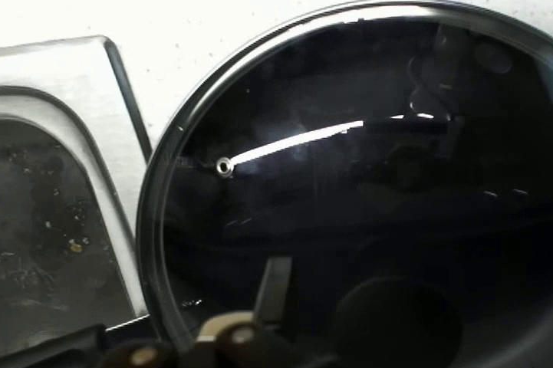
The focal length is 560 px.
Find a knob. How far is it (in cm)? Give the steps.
Pixel: (399, 331)
Edge pixels: (341, 299), (451, 363)
Apparent span = sqrt((451 - 341)^2 + (363 - 299)^2) = 127 px
Physical span ≈ 5.6 cm
Distance = focal length * physical span / apparent span = 560 * 5.6 / 127 = 24.7 cm
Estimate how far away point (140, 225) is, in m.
0.303
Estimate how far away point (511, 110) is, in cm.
31.8
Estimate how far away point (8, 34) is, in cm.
33.2
